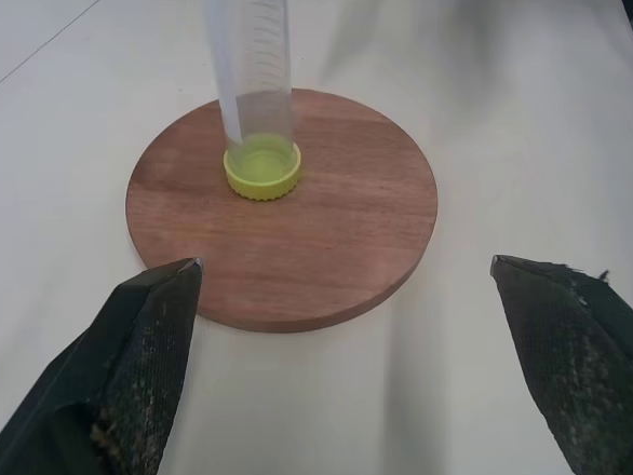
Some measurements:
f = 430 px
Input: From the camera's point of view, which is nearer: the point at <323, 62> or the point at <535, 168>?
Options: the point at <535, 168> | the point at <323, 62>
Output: the point at <535, 168>
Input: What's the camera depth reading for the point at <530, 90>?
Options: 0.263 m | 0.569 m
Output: 0.263 m
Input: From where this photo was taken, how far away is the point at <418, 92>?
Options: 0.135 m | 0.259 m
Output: 0.259 m
